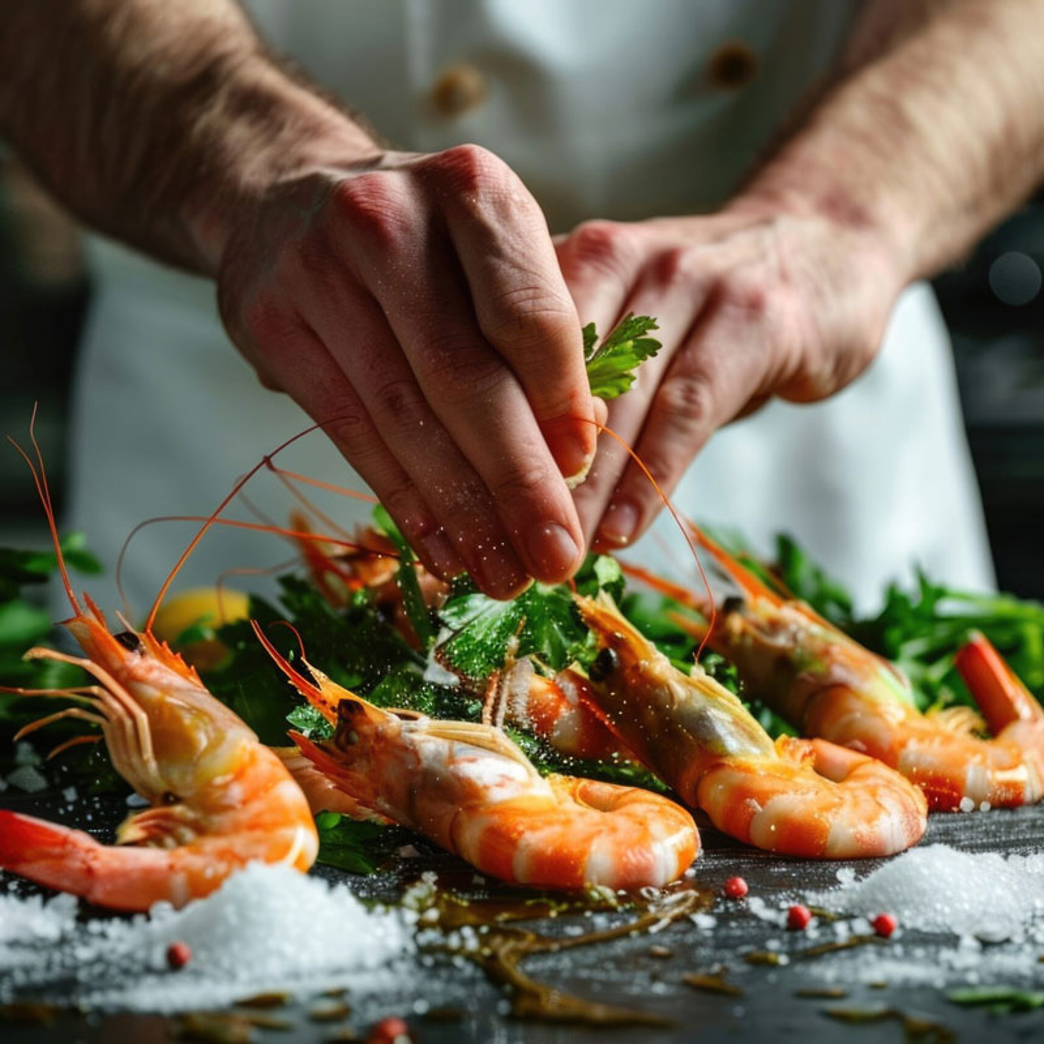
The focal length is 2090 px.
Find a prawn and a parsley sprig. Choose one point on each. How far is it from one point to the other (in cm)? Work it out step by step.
Prawn: pixel (493, 796), depth ≈ 59.2 cm
Parsley sprig: pixel (617, 354), depth ≈ 62.8 cm
Difference across the image ≈ 13.3 cm
Depth difference = 62.8 − 59.2 = 3.6 cm
Total distance = √(difference across the image² + depth difference²) = √(13.3² + 3.6²) = 13.8 cm
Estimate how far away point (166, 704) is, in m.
0.593
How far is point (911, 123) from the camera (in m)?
0.931
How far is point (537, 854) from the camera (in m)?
0.575
